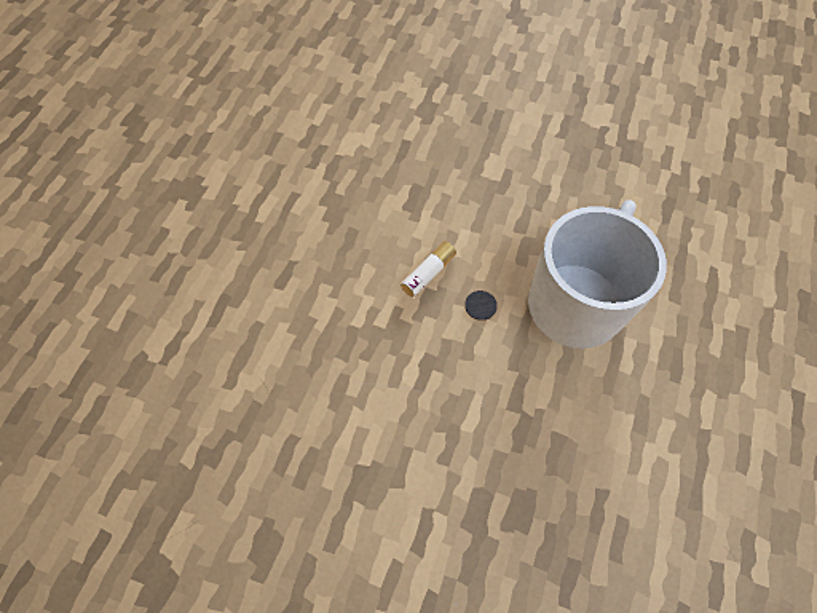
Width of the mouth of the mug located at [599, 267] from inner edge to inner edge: 69 millimeters
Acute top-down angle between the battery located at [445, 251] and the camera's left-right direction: 49 deg
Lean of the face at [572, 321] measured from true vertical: 3 deg
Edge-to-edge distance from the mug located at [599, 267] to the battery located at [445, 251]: 62 millimeters
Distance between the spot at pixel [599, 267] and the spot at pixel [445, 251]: 117 millimeters
